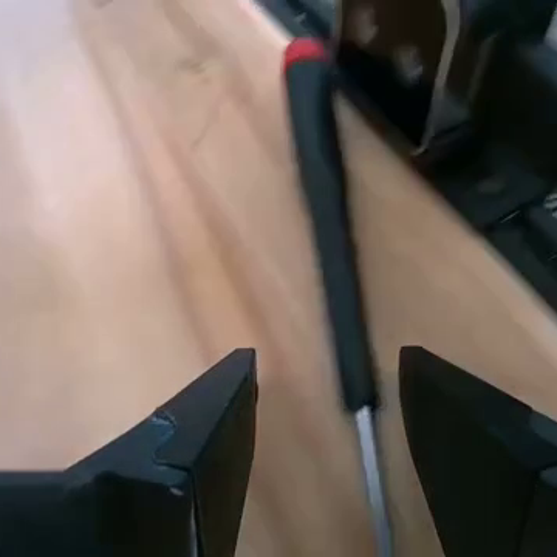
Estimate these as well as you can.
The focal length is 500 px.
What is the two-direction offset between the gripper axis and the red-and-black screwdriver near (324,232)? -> left 0.2 cm and up 2.5 cm
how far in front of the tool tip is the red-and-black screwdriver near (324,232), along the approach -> 2.4 cm
